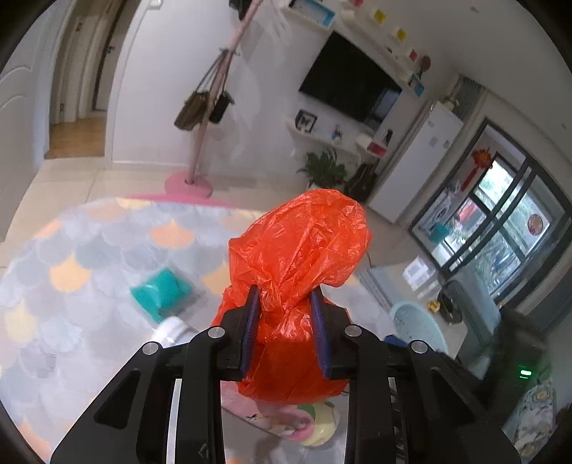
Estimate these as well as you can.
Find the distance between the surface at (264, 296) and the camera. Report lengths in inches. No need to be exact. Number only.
4

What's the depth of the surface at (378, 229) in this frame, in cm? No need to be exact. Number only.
243

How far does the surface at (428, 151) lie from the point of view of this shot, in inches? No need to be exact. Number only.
81

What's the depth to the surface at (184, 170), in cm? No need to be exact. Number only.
159

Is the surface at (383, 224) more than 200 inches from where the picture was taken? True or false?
False.

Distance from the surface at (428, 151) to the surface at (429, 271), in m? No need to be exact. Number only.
1.59

